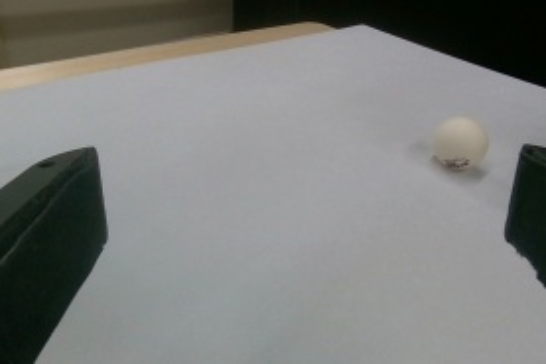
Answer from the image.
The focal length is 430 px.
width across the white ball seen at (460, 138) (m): 0.037
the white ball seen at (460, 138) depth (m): 0.314
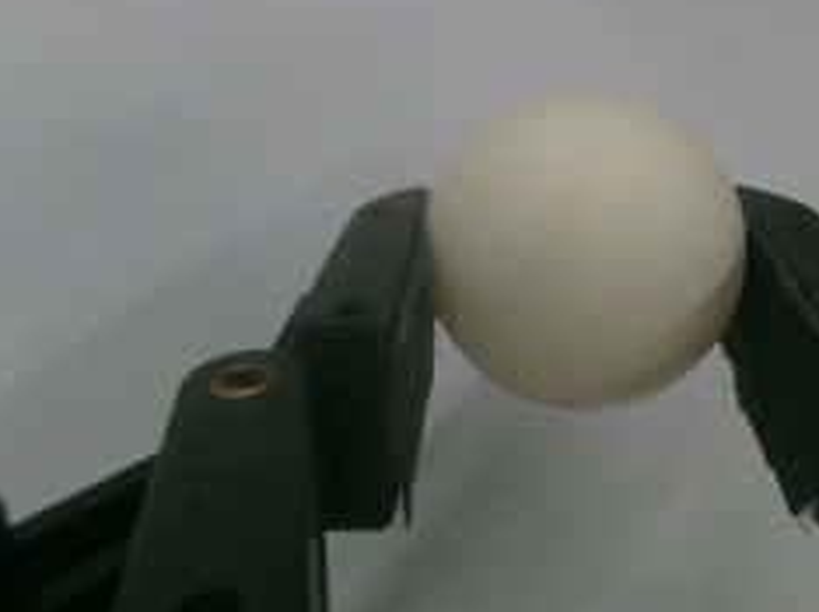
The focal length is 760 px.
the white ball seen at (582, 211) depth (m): 0.069
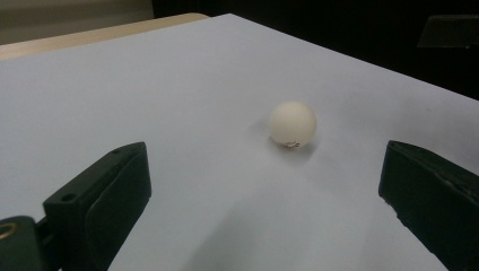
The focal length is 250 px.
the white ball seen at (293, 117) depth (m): 0.193
